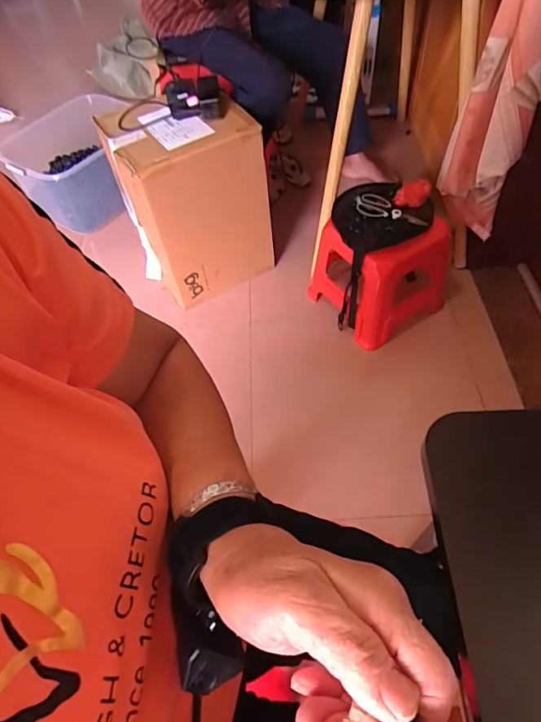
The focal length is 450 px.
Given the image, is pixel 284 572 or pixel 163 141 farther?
pixel 163 141

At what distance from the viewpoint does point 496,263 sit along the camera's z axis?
4.694ft

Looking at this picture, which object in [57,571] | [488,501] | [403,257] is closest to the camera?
[57,571]

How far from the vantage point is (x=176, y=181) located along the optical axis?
1171mm

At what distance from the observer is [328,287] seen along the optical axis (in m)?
1.34

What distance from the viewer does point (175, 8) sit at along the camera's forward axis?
1.31 metres

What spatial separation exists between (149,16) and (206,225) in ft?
2.03

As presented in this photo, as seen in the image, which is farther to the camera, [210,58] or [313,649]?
[210,58]

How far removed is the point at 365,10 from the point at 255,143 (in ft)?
1.18

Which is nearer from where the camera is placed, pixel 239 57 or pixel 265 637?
pixel 265 637

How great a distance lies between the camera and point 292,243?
157.7cm

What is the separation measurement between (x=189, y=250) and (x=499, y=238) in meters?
0.94

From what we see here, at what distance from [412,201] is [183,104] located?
25.05 inches

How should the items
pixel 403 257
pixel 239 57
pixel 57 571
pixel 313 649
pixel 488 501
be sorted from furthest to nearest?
pixel 239 57
pixel 403 257
pixel 488 501
pixel 57 571
pixel 313 649

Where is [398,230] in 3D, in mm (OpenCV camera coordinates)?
(324, -329, 1167)

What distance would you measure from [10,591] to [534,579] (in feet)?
1.72

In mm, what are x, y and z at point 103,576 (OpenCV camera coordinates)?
(-81, 104, 215)

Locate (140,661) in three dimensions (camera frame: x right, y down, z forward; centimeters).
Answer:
(-6.6, 15.3, 22.5)

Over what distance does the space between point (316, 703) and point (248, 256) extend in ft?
4.35

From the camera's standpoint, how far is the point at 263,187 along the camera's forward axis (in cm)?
131.0

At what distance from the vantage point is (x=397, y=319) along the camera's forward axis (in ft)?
4.10

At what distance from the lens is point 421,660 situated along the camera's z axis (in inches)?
6.75

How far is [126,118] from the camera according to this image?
1275 mm
